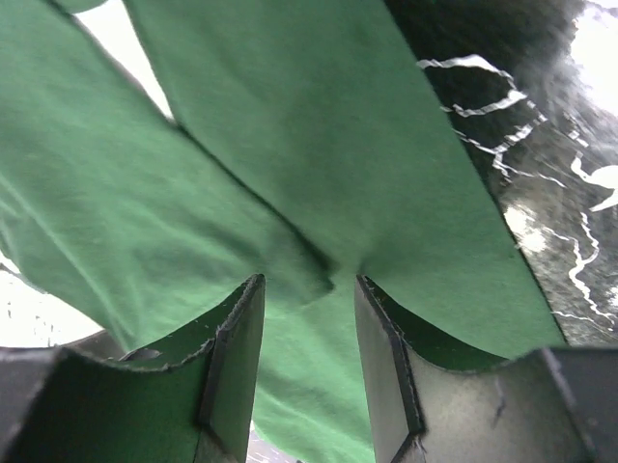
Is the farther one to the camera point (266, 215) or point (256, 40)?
point (266, 215)

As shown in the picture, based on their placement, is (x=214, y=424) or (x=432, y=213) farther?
(x=432, y=213)

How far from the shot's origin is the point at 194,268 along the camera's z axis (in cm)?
17.7

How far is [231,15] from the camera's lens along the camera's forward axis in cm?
10.8

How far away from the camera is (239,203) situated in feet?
0.50

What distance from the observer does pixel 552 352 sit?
0.113ft

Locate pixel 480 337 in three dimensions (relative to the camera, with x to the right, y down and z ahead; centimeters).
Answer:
(6.7, 4.0, 15.0)

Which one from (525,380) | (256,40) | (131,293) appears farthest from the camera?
(131,293)

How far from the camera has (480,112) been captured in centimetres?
10.0

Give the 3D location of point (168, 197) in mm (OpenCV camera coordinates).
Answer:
(-62, -17, 162)

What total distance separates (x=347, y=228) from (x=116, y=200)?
11.0 centimetres

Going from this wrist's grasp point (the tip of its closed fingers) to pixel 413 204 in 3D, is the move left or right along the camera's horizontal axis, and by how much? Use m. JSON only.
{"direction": "right", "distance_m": 0.035}

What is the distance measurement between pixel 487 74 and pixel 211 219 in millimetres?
114

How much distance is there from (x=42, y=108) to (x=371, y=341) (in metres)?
0.16

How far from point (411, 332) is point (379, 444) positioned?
1.36 inches

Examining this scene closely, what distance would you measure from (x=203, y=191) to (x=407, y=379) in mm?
114

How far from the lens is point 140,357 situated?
7.3cm

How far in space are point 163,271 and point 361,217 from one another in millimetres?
107

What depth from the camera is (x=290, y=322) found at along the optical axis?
7.46 inches

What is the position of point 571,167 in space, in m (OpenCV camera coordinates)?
(0.069, -0.018, 0.100)

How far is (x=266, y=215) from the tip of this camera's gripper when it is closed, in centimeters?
3.2

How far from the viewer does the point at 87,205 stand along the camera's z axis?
0.18 metres

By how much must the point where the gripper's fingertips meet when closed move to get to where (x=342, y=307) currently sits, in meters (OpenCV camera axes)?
(0.015, 0.013, 0.022)

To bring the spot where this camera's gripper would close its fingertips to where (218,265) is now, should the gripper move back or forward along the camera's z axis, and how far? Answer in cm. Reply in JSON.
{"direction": "forward", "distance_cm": 2.1}

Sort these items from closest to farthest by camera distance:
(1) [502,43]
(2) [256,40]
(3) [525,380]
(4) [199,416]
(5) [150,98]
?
(3) [525,380], (4) [199,416], (1) [502,43], (2) [256,40], (5) [150,98]

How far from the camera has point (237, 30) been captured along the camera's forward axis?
110 mm
